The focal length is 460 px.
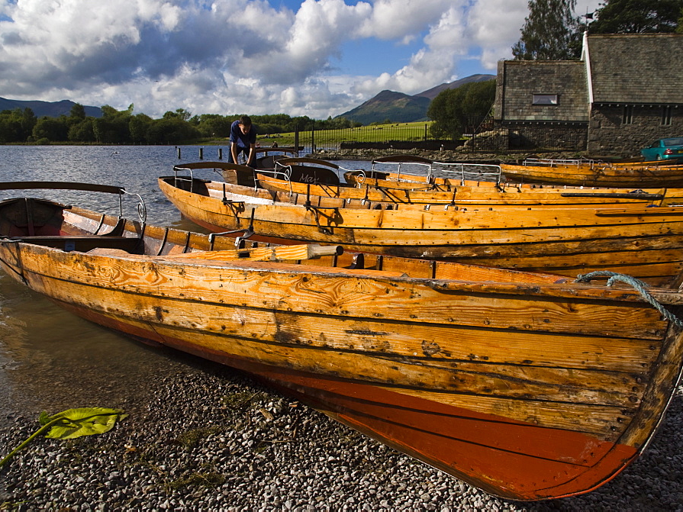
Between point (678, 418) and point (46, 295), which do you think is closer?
point (678, 418)

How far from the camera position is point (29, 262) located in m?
6.07

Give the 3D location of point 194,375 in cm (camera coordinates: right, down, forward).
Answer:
(-166, 134, 517)

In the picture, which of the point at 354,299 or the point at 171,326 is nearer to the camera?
the point at 354,299

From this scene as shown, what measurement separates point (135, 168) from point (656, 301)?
4257 centimetres

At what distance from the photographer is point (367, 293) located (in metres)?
3.22

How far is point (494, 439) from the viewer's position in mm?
3253

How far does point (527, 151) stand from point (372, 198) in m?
27.4

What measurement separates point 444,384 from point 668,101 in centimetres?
3709

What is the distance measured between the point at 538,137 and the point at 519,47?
1400 inches

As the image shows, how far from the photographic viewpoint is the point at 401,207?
7962mm

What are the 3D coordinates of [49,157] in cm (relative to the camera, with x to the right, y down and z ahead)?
(-3422, -1157, 5380)

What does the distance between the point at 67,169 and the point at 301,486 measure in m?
40.7

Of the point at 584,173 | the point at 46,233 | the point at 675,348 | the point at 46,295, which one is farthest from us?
the point at 584,173

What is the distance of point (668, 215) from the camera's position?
5.74 m

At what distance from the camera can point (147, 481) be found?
11.5ft

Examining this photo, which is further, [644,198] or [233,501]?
[644,198]

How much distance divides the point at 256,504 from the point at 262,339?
121 centimetres

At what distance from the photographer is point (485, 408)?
318 cm

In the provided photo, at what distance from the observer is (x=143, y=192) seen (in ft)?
75.0

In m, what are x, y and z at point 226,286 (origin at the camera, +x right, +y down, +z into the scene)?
(-0.97, 0.26, 3.85)

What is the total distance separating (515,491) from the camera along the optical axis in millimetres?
3229

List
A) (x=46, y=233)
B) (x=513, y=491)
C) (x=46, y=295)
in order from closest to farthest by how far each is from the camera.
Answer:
(x=513, y=491), (x=46, y=295), (x=46, y=233)
